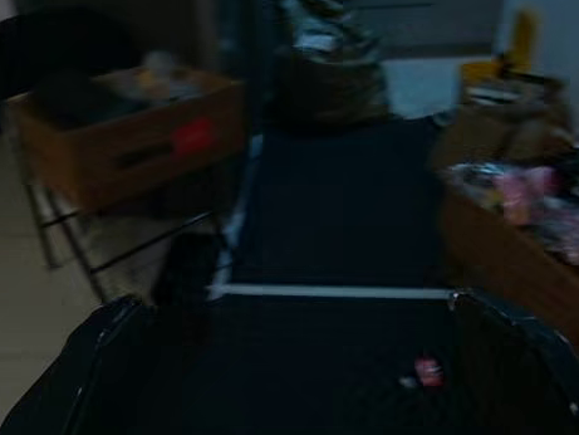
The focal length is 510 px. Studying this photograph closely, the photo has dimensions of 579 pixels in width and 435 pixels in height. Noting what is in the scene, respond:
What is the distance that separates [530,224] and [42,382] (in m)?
1.124

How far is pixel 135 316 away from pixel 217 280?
1398mm

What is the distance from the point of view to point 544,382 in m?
0.078

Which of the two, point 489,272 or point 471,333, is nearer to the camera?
point 471,333

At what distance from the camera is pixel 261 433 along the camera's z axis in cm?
102.0

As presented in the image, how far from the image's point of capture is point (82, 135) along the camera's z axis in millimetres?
974

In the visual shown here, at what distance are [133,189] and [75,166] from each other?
149mm

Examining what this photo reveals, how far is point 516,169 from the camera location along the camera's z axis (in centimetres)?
114.5

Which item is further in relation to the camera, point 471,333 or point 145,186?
point 145,186

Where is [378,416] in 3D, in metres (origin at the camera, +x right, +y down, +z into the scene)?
(0.183, 0.409, 1.044)

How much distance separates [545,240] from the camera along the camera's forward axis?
102.9cm

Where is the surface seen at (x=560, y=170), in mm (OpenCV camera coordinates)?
(639, -110, 1245)

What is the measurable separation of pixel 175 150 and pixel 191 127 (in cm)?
6.3

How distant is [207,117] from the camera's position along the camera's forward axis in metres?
1.181

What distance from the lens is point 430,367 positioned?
114.3cm

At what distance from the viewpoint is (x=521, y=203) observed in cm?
107.8

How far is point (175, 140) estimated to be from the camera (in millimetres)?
1138

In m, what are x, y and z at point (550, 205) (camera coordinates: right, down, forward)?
(0.551, -0.025, 1.111)

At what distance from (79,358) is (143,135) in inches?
41.44

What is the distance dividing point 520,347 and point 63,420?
71mm
